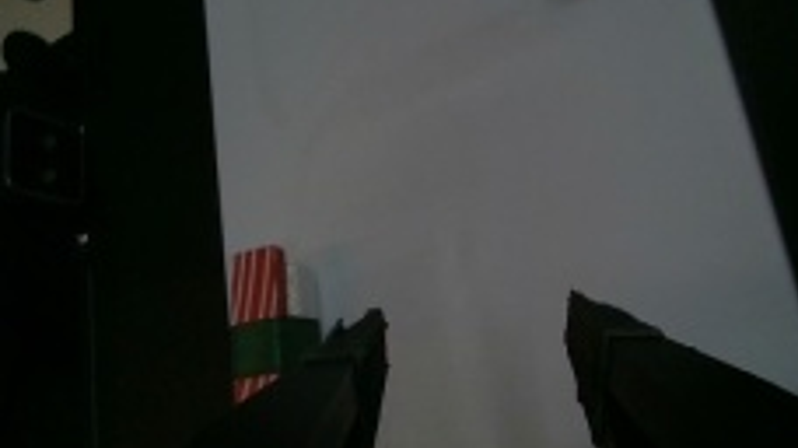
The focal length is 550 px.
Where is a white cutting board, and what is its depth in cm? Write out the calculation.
Pixel: (456, 127)
Opposite edges: (226, 206), (726, 56)
Apparent span = √((726 - 226)² + (206 - 56)²) = 522 px
Real span ≈ 26.5 cm
Distance = focal length × real span / apparent span = 550 × 26.5 / 522 = 27.9 cm
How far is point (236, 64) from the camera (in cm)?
32.8
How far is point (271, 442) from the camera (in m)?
0.085
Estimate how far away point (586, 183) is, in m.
0.258
